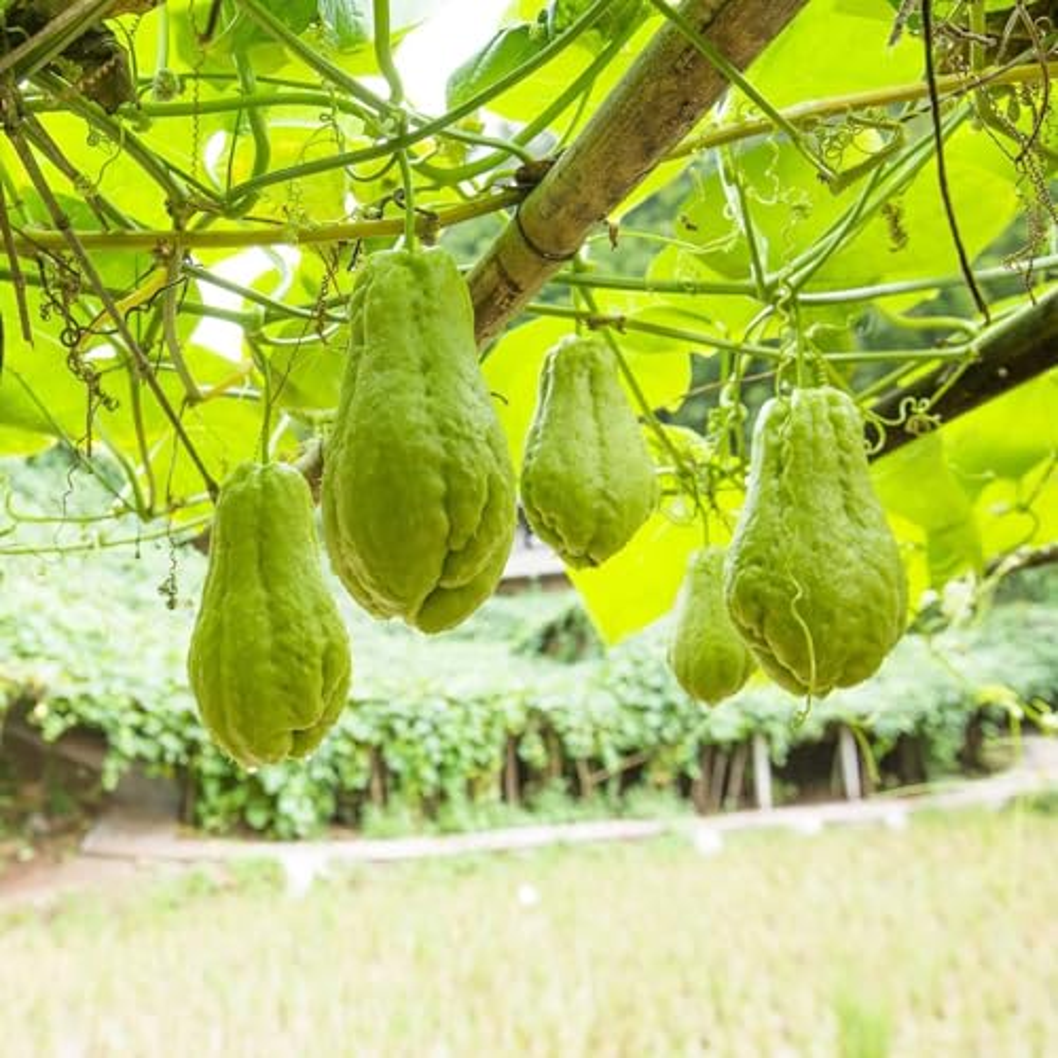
### is the green leaf at column 637, row 578 further away than 200 cm from cam
no

### is the surface at column 657, row 373 further away than 40 cm from cam
yes

### is the surface at column 117, row 81 further away than 20 cm from cam
yes

### is the surface at column 267, row 572 further away than 32 cm from cam
yes

### is the surface at column 324, row 657 further away than 20 cm from cam
yes

